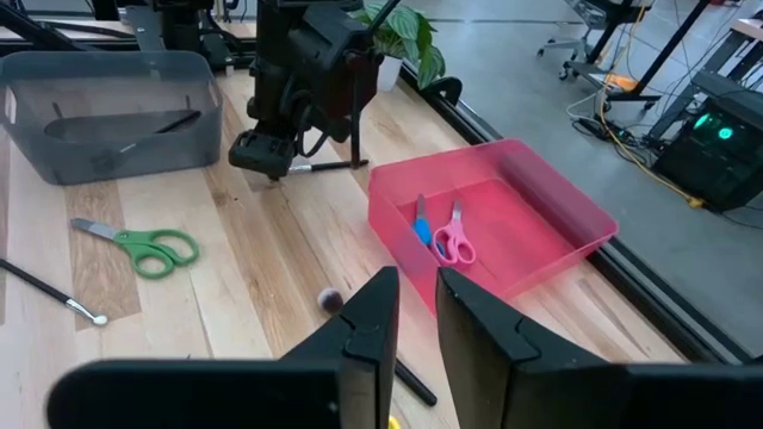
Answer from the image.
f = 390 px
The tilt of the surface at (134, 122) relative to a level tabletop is 0°.
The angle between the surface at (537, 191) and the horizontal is 82°.
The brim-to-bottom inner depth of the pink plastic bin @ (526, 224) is 6 centimeters.
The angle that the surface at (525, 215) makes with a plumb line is 87°.
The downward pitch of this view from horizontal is 44°.
